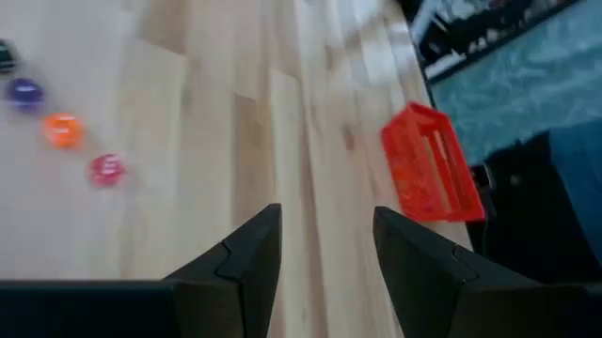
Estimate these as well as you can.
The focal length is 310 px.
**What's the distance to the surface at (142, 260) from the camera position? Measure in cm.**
18.5 centimeters

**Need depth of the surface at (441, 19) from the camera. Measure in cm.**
76.5 centimeters

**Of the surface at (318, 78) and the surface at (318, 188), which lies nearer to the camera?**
The surface at (318, 188)

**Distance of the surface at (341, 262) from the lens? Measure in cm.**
28.9 centimeters

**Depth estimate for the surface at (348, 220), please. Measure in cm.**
31.6 centimeters

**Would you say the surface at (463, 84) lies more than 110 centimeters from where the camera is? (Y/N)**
Y

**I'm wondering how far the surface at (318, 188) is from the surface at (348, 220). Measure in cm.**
4.8 centimeters

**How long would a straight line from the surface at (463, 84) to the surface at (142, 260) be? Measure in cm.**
258.7 centimeters

